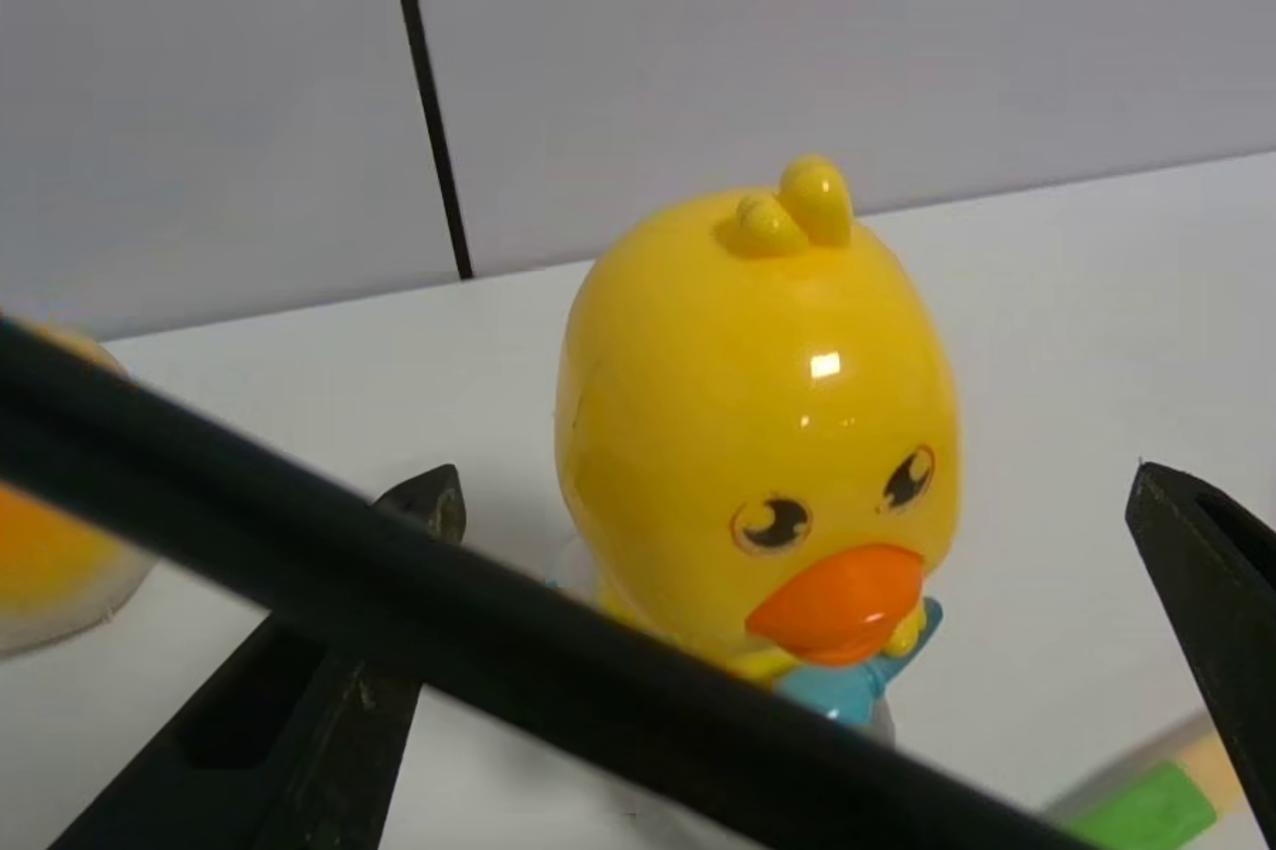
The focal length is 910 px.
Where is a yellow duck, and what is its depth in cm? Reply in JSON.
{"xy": [755, 376], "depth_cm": 9.4}
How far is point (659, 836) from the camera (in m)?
0.181
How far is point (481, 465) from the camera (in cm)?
23.3
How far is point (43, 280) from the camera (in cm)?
23.6
